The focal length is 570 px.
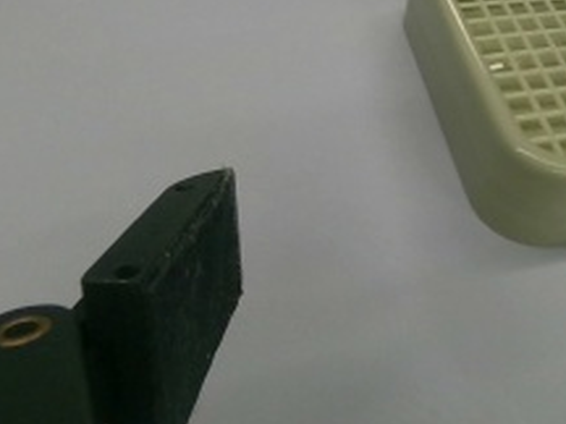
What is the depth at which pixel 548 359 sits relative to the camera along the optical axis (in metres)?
0.145

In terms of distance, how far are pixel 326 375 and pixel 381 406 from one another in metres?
0.016

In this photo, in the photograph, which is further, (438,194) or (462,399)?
(438,194)

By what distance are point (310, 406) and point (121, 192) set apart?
0.087 m

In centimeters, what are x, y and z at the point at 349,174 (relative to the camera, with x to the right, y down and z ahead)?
(2.2, -1.2, 18.2)

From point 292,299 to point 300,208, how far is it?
0.030m

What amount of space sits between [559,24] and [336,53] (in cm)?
8.4

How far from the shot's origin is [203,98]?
0.204m

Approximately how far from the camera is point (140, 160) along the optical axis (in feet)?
0.623

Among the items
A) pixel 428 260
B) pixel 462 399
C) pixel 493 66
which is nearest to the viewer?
pixel 462 399

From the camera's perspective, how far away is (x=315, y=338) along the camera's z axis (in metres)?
0.153

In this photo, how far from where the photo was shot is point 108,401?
0.245ft

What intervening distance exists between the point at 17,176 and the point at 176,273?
0.434 ft

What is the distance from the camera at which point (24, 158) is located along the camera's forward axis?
0.632 feet

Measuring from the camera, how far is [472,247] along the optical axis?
165 millimetres

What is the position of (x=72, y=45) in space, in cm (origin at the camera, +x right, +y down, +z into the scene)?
(-7.8, -6.3, 22.3)

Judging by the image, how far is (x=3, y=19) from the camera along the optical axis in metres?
0.232

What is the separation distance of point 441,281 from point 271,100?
88mm

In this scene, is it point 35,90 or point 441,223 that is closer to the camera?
point 441,223

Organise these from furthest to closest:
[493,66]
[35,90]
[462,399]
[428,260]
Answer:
[35,90], [493,66], [428,260], [462,399]

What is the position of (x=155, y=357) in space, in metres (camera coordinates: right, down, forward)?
(-0.015, 0.017, 0.072)

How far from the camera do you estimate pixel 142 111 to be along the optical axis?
0.202 metres
